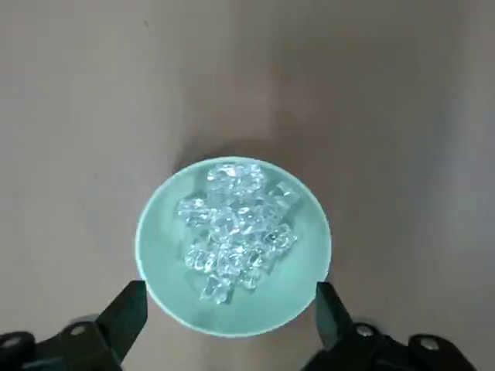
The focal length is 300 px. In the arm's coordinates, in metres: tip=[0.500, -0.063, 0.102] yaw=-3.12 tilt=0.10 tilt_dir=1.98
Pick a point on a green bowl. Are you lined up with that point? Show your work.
Green bowl: at (193, 305)
Spot straight below the gripper: (236, 230)
Error right in the image ≈ -0.033 m
Error up in the image ≈ -0.056 m
Image right, in the arm's axes = (cos(yaw), sin(yaw)) = (cos(-3.12), sin(-3.12)) = (-1.000, -0.022)
Image up, in the arm's axes = (-sin(yaw), cos(yaw)) = (0.022, -1.000)
Move = error right * image right + error up * image up = -0.033 * (-1.000, -0.022) + (-0.056) * (0.022, -1.000) = (0.032, 0.057) m
Goal = tip + move = (0.500, -0.063) + (0.032, 0.057) = (0.532, -0.006) m
Distance to move = sqrt(0.032^2 + 0.057^2) = 0.065 m
Lined up (within 0.02 m)? 0.065 >= 0.02, so no
